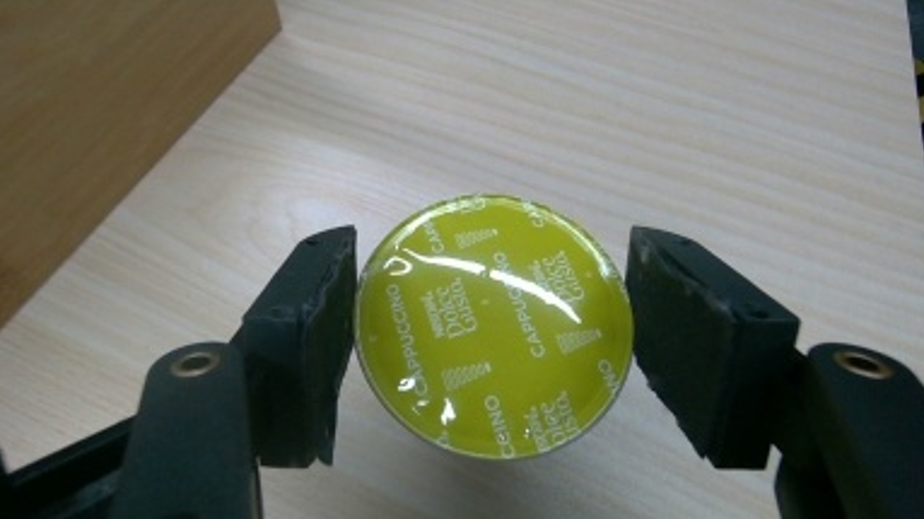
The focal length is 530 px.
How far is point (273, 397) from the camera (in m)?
0.068
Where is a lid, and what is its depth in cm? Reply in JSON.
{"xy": [493, 327], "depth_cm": 8.3}
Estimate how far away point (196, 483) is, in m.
0.046
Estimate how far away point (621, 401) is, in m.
0.150
